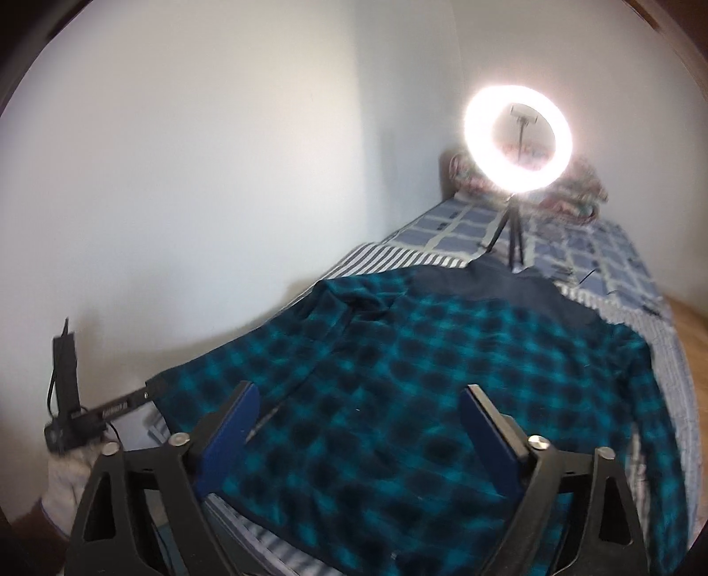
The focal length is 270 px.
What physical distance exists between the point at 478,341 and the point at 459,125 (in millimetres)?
1337

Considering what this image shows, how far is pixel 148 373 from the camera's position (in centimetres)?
38.0

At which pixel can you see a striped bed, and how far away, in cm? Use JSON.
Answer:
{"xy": [390, 259], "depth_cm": 71.4}

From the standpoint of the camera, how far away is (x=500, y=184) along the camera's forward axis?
555 mm

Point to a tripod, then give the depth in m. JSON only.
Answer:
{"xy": [515, 230], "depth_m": 0.597}

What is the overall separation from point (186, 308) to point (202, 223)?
152 mm

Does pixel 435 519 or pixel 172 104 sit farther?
pixel 172 104

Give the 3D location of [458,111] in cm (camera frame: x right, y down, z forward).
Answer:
(56.0, -105.7, 112.2)

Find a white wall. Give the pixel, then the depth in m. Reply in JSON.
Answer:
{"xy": [199, 177], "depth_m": 0.366}

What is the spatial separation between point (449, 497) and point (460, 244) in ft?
2.340

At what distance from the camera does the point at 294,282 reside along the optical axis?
0.629 meters

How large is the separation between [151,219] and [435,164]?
43.59 inches

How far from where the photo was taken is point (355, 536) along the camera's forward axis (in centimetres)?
21.4

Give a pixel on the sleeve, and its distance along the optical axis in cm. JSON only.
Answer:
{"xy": [213, 372], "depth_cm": 40.5}

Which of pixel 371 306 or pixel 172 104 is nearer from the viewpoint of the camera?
pixel 172 104

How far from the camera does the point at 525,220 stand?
942 mm

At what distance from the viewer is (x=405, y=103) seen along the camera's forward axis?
739 mm

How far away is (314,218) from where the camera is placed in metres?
0.616

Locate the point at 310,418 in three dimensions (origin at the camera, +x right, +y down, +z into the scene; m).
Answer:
(-0.058, 0.147, 0.344)

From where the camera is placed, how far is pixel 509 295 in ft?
1.660

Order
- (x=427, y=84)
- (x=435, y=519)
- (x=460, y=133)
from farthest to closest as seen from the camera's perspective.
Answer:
(x=460, y=133) > (x=427, y=84) > (x=435, y=519)

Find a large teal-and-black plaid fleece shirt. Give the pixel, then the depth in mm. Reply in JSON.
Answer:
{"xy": [443, 381], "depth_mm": 375}
